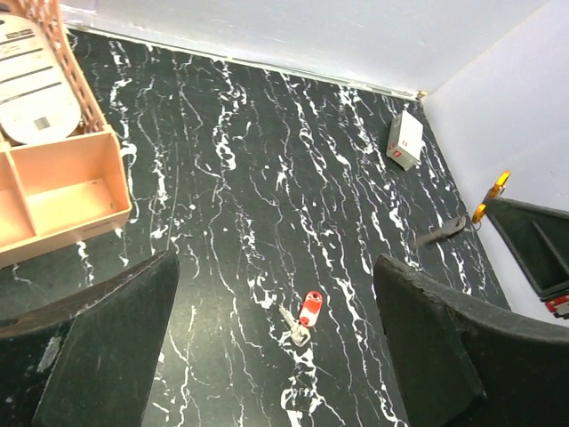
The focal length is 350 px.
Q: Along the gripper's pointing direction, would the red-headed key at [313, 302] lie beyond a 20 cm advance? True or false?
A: false
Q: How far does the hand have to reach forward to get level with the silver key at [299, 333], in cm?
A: 8.4 cm
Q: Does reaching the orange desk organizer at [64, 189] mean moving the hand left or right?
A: left
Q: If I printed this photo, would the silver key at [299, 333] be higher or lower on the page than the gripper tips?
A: lower
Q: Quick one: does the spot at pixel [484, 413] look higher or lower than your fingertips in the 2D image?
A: lower
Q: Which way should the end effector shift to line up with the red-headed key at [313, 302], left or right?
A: right
